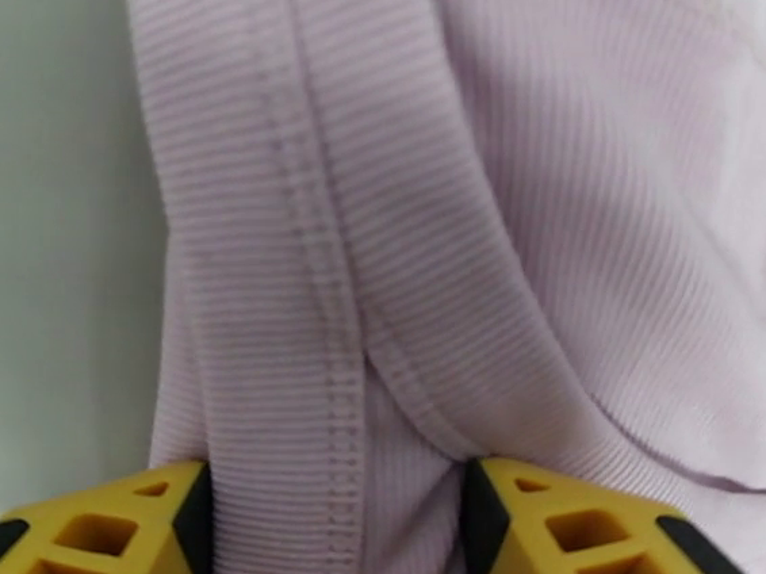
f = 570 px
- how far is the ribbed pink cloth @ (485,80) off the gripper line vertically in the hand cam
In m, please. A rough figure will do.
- 0.06 meters up.
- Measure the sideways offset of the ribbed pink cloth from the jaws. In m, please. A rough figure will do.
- 0.02 meters right.
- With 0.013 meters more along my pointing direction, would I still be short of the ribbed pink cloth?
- Yes.
